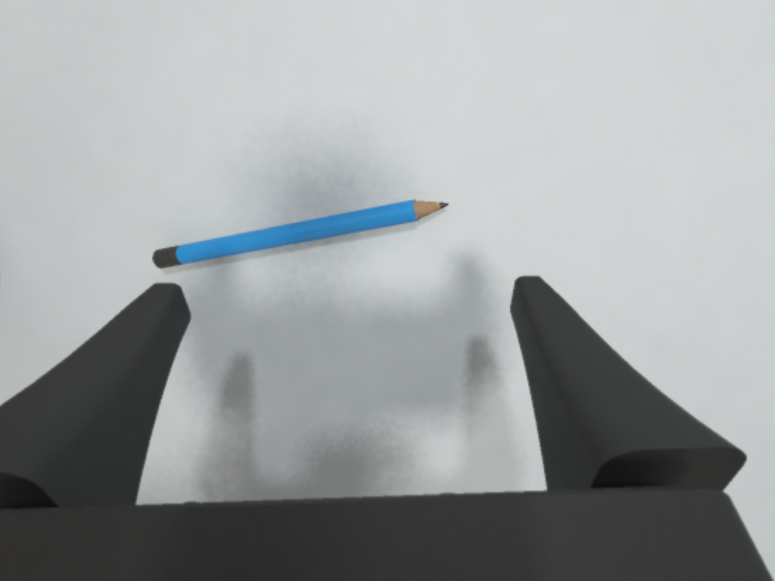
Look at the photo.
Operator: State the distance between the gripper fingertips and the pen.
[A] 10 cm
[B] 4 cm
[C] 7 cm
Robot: [C] 7 cm
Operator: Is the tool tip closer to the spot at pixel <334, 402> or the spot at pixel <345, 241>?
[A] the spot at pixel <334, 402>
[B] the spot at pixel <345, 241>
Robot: [B] the spot at pixel <345, 241>
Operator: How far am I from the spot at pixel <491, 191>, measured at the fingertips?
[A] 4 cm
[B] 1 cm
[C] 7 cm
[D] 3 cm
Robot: [C] 7 cm
